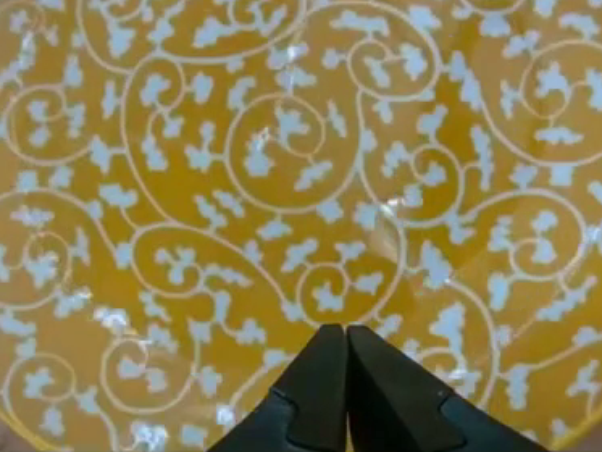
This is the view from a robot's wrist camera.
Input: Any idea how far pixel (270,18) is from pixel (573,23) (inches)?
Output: Somewhere around 3.1 in.
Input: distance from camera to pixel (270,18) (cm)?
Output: Around 14.7 cm.
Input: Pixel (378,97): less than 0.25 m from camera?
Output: Yep
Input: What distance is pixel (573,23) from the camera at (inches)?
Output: Its depth is about 5.4 in.
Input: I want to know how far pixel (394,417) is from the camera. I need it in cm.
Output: Estimated at 6.8 cm.
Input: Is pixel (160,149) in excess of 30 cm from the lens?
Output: Nope
